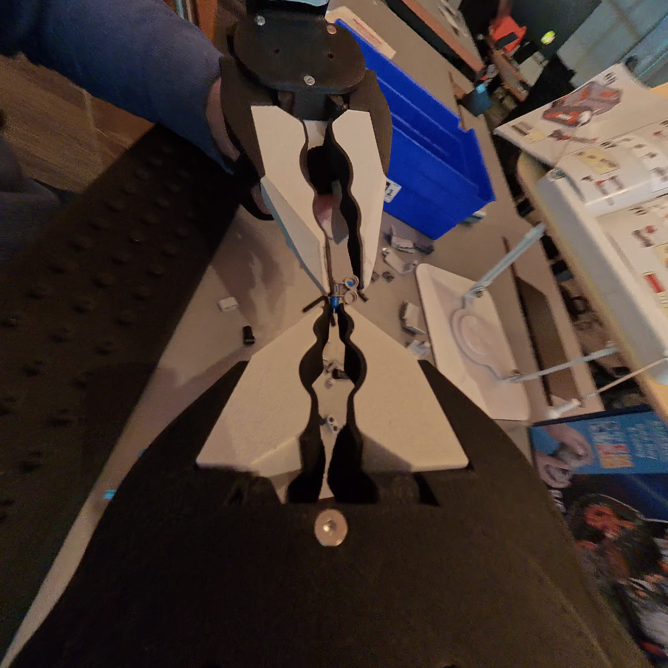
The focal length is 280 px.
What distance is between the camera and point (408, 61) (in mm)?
1019

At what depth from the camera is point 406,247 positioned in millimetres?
406

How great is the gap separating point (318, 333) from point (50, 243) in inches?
8.01

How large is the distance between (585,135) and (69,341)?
0.476 metres

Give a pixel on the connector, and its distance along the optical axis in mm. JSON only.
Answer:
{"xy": [350, 289], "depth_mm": 145}

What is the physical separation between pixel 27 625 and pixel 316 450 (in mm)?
178

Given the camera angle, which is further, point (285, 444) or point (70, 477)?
point (70, 477)

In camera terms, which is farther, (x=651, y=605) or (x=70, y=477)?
(x=651, y=605)

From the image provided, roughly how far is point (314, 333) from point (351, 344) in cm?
1.6

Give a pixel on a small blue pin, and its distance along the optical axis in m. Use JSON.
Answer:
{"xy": [334, 302], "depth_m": 0.139}

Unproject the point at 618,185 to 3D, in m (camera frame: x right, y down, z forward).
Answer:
(0.251, -0.131, 0.248)

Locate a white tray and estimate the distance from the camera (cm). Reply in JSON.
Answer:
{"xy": [506, 390], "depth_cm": 38.4}

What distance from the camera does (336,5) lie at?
0.901 m

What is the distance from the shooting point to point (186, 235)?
0.235 meters

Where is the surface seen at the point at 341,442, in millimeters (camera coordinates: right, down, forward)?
(7, 91, 233)

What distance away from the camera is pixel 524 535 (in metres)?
0.052

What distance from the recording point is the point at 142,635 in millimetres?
38

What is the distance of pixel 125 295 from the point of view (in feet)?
0.631

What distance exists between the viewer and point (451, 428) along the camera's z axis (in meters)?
0.072

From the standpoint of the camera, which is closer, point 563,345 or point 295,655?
point 295,655

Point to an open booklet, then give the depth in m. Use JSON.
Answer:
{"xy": [596, 144], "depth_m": 0.270}

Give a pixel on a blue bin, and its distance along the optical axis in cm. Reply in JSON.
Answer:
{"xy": [426, 151], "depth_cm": 34.5}
